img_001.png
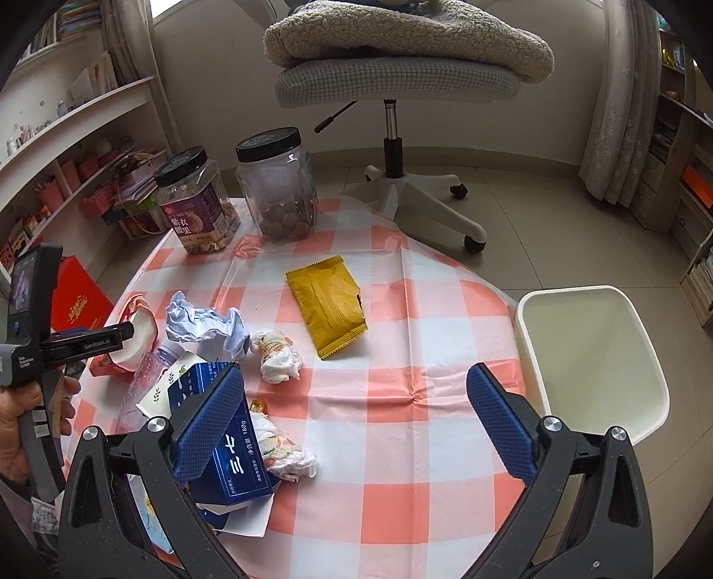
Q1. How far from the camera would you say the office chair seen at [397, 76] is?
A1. About 0.315 m.

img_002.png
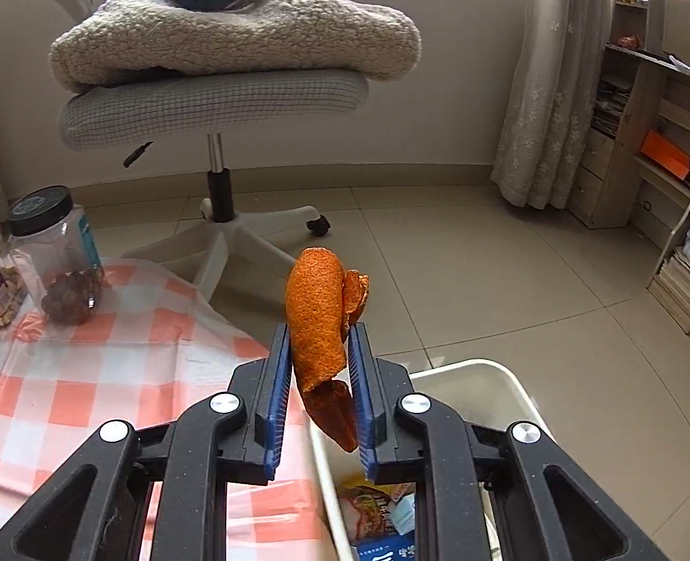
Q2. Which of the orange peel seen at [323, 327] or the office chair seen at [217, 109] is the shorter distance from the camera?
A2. The orange peel.

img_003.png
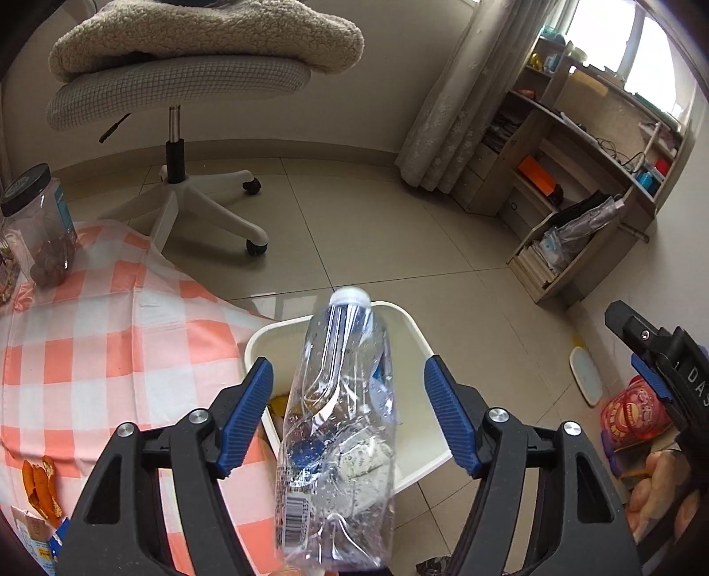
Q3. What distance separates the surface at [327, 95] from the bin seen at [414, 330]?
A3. About 1.095 m.

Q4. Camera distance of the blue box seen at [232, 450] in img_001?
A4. About 0.153 m.

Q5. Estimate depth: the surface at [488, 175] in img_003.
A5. About 1.130 m.

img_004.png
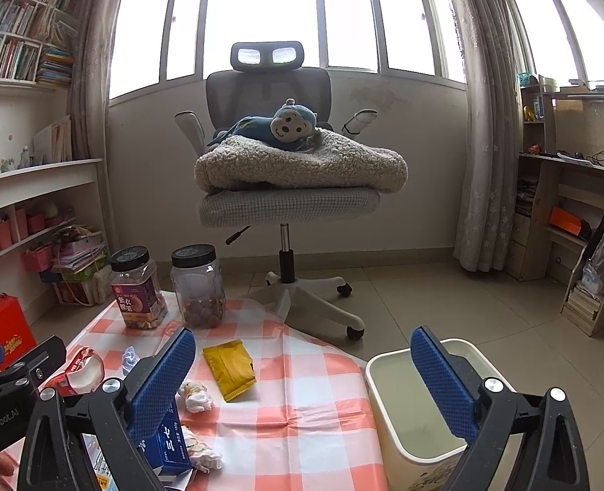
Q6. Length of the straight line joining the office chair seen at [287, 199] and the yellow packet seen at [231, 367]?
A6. About 0.372 m.

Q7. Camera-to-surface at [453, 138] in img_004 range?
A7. About 1.271 m.

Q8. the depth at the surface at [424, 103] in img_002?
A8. About 1.171 m.

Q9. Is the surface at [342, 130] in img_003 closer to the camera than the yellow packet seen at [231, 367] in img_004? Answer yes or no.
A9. No.

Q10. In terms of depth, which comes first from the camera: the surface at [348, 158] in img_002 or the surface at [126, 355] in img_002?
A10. The surface at [126, 355] in img_002.

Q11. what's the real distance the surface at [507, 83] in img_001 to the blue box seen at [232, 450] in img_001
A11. About 0.624 m.

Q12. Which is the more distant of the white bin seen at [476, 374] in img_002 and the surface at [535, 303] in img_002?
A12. The surface at [535, 303] in img_002.

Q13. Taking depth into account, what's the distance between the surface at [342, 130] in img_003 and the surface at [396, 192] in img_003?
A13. About 0.398 m.

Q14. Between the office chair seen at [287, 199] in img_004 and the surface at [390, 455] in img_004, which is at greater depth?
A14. The office chair seen at [287, 199] in img_004.

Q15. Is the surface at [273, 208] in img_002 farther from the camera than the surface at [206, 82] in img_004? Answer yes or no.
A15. Yes.

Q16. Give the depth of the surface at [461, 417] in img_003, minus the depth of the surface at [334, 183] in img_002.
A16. -1.217 m.

